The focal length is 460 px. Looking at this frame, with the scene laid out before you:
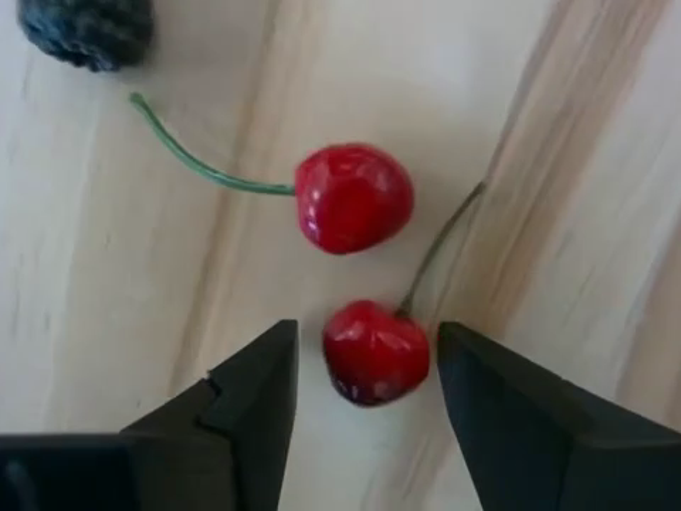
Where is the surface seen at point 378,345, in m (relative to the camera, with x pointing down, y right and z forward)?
(0.019, 0.008, 0.098)

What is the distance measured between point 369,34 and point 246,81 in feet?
0.097

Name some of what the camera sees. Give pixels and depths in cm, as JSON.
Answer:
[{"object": "small red cherry", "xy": [375, 352], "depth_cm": 9.8}]

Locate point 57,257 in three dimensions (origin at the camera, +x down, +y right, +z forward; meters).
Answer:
(0.001, -0.070, 0.110)

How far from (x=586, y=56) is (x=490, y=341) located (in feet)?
0.226

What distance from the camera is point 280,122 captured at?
10.6cm

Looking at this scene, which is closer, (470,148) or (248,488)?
(248,488)

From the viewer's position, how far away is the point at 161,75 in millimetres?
103

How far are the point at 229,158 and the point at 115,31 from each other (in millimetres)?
34

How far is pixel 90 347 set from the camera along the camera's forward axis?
0.115m

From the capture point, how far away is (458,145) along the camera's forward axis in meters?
0.108

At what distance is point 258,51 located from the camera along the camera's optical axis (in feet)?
0.338

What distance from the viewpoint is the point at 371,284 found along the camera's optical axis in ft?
0.375

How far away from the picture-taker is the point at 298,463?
12.3cm

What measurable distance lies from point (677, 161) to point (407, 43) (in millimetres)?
70

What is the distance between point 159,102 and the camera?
0.105m
